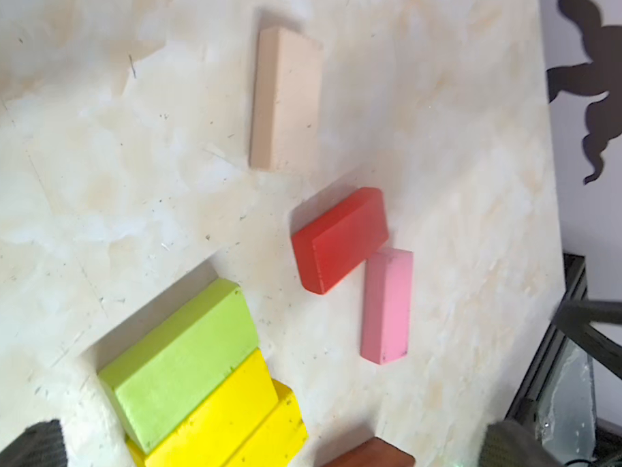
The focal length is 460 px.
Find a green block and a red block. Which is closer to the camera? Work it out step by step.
Green block: at (187, 355), depth ≈ 17.4 cm
Red block: at (337, 241), depth ≈ 23.4 cm
Comparison: 17.4 < 23.4
Answer: green block
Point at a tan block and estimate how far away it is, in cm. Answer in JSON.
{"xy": [287, 91], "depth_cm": 21.1}
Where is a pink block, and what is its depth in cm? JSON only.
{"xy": [387, 301], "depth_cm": 26.9}
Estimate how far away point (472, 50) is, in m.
0.353
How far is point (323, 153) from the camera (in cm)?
24.1
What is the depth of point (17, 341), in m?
0.145
